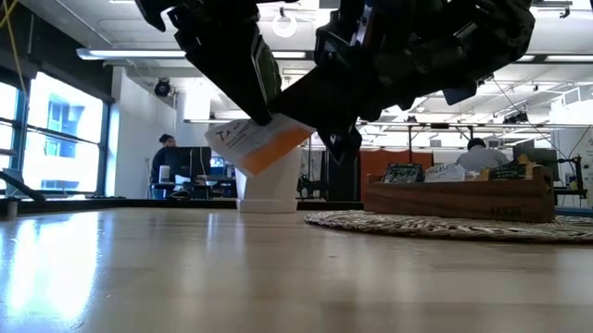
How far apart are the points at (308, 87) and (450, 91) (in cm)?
17.5
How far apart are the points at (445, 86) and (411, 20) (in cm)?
7.5
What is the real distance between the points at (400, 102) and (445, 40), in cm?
7.3
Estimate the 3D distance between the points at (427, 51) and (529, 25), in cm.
12.1
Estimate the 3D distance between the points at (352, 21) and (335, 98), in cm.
9.0
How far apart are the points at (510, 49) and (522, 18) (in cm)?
3.5
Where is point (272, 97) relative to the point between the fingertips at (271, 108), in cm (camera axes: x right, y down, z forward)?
0.1, -0.8, -0.6
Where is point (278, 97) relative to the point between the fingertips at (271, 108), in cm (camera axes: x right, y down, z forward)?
0.6, -0.8, -0.7
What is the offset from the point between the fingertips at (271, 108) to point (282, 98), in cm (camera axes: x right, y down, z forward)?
0.9, -0.7, -0.8
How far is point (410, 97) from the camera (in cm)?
29.8
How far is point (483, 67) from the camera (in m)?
0.32
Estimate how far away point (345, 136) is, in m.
0.30
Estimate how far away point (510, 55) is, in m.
0.31
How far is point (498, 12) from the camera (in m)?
0.29
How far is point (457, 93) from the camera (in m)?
0.32
